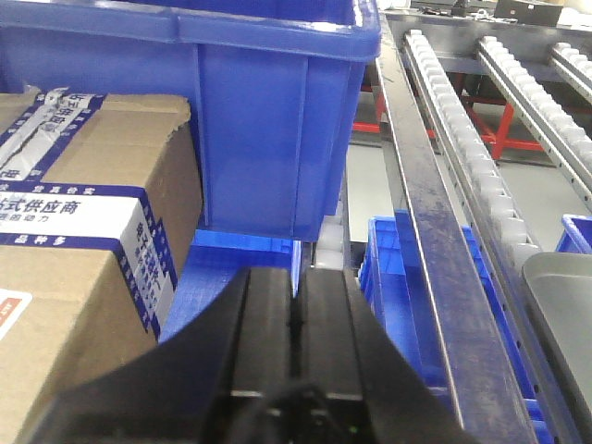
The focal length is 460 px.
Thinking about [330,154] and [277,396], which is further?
[330,154]

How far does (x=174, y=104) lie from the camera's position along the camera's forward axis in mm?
264

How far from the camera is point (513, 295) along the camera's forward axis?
369mm

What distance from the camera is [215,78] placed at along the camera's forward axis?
0.27m

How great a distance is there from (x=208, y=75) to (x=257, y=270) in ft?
0.59

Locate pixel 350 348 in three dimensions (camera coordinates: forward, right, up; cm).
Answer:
(8.5, 1.2, -2.7)

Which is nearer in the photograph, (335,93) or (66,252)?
(66,252)

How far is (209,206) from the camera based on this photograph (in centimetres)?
33.9

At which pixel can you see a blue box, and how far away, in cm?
[269, 120], 30.2 cm

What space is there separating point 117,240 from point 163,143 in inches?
3.14

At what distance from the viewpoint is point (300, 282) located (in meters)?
0.11

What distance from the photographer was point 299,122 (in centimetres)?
30.9

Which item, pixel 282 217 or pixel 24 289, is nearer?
pixel 24 289

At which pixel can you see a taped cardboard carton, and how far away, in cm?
(92,180), 25.3 cm

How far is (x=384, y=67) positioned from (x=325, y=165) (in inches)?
13.44

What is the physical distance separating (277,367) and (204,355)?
0.53 inches

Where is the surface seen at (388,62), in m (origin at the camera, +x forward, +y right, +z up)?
(0.634, 0.143, 0.192)

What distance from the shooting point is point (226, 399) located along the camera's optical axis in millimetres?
70

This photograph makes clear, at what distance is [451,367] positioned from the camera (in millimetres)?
266
